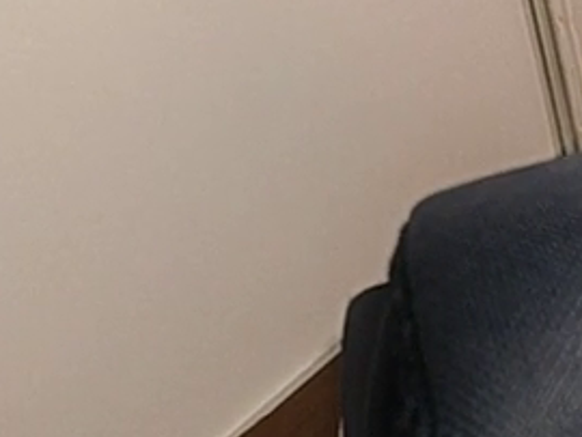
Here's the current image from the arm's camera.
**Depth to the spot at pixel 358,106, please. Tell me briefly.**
Looks like 0.853 m.

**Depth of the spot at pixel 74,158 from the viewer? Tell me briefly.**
About 0.677 m.

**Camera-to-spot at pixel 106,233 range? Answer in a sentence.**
It's about 0.704 m away.

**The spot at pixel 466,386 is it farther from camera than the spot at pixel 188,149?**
no

